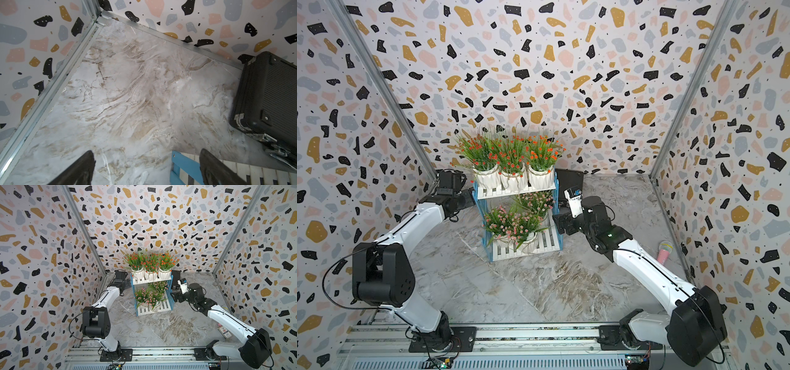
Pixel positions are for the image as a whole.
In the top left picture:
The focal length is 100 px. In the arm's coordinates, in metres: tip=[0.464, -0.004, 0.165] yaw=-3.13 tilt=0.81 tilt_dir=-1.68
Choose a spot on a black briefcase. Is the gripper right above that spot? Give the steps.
Black briefcase: at (265, 99)
Where the gripper would land: (138, 142)
Offset right in the picture ≈ 0.270 m
Offset up in the picture ≈ 0.083 m
Picture right, in the arm's axes = (cos(yaw), sin(yaw)) = (cos(-3.13), sin(-3.13)) = (-1.000, -0.012)
Picture up, in the arm's axes = (-sin(yaw), cos(yaw)) = (0.012, -1.000)
Move = offset right × picture right + offset up × picture up = 0.270 × (-1.000, -0.012) + 0.083 × (0.012, -1.000) = (-0.269, -0.086) m
Goal = tip + move = (0.464, -0.004) + (-0.269, -0.086) = (0.195, -0.090) m
Distance to move = √((-0.269)² + (-0.086)²) = 0.282 m
Lined up (within 0.02 m)? 0.282 ≥ 0.02, so no
